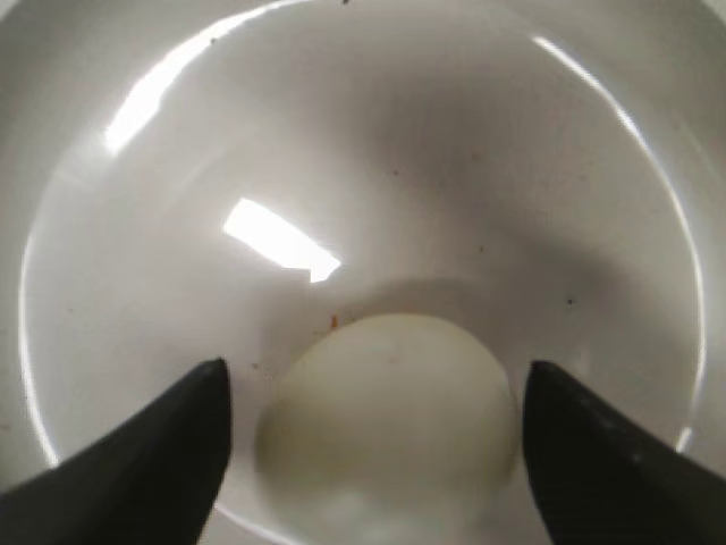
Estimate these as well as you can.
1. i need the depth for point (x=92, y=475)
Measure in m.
0.076 metres.
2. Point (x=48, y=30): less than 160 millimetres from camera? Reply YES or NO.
YES.
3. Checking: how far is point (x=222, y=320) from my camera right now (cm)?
14.7 centimetres.
